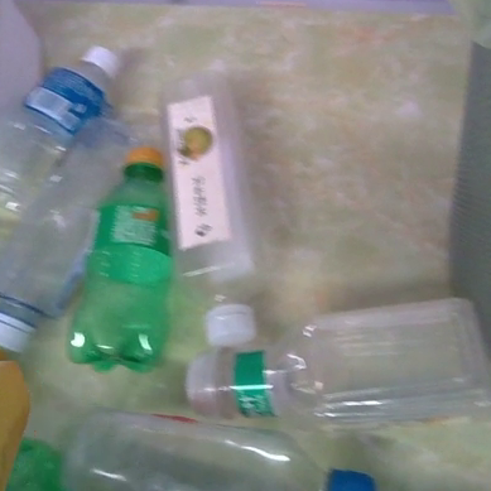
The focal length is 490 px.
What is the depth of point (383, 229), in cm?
34.7
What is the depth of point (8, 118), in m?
0.411
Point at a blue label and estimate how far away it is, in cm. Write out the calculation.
Pixel: (67, 96)
Edges: (40, 83), (95, 117)
Span in the image = sqrt((95 - 40)**2 + (117 - 83)**2) = 65 px
Actual span ~ 5.2 cm
Distance = focal length * actual span / span in the image = 490 * 5.2 / 65 = 39.2 cm
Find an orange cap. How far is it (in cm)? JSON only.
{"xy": [148, 155], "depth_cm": 37.2}
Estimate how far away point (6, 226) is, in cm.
41.7
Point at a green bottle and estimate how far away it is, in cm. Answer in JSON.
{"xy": [120, 326], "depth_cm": 29.3}
